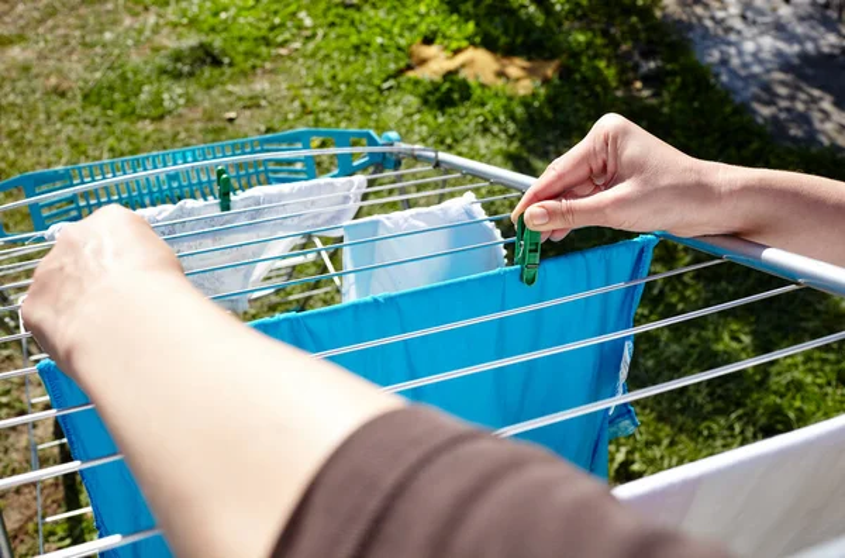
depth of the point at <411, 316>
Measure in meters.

approximately 0.876 m

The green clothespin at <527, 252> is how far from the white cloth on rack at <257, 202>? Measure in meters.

approximately 0.348 m

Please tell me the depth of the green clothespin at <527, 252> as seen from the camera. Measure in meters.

approximately 0.862 m

